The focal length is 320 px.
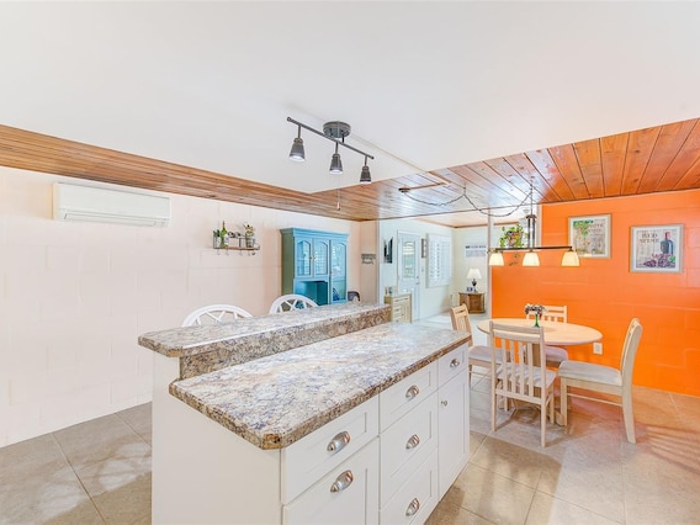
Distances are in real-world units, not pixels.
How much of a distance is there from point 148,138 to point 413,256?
551 centimetres

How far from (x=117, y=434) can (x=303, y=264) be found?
253 cm

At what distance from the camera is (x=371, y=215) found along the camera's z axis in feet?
17.2

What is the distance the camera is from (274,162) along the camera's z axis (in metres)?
2.53

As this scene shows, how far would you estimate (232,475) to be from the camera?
42.8 inches

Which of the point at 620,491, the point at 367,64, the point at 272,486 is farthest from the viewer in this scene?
the point at 620,491

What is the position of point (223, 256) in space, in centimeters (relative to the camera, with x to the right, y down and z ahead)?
(-150, -7, 393)

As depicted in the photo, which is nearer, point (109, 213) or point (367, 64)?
point (367, 64)

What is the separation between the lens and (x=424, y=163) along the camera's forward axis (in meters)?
2.44

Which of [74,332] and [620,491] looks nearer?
[620,491]

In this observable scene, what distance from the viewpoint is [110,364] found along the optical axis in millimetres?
3119

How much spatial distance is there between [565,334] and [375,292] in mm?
3287

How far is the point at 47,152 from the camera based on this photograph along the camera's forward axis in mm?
2297

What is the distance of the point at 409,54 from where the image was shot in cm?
123

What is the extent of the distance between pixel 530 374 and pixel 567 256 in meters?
1.29

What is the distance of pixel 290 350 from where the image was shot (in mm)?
1737

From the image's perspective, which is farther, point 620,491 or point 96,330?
point 96,330

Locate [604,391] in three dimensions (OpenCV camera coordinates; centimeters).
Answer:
(203, 103, 250)

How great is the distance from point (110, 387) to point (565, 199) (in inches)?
203

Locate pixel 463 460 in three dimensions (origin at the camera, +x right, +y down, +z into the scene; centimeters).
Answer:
(73, 126, 203)

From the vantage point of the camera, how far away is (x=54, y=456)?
2.44m

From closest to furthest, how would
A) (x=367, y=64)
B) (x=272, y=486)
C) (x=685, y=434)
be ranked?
(x=272, y=486) → (x=367, y=64) → (x=685, y=434)

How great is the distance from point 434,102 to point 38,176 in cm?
319
